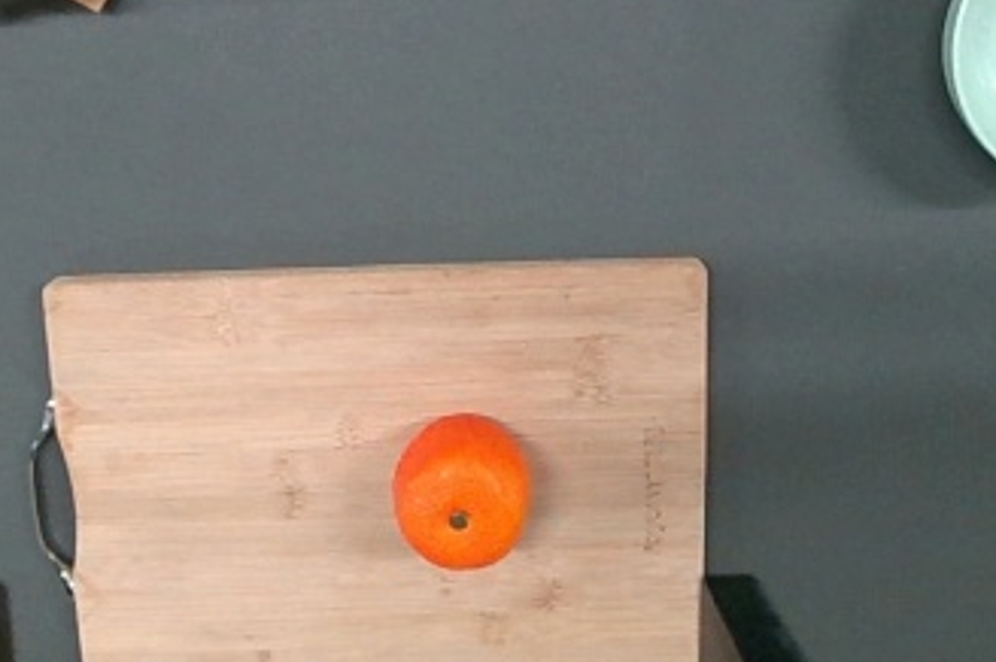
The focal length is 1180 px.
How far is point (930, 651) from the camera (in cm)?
63.3
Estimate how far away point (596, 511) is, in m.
0.607
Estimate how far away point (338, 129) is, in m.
0.585
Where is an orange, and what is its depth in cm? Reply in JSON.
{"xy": [463, 490], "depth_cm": 53.8}
